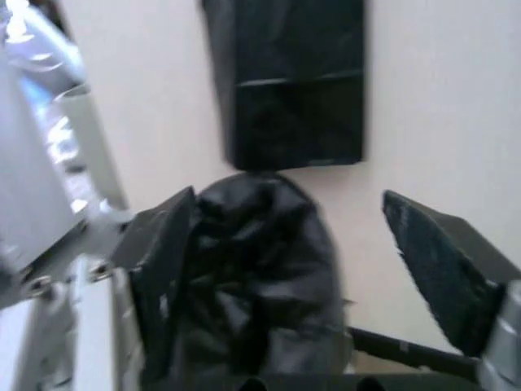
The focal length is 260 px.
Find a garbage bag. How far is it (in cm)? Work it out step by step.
Location: (288, 56)
Edges: (215, 85), (363, 85)
Size in the image = 363 - 215 = 148 px
Physical size: about 24.9 cm
Depth = focal length * physical size / size in the image = 260 * 24.9 / 148 = 43.7 cm
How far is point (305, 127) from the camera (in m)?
0.44
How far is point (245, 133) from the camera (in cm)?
46.5
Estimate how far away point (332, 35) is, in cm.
37.7
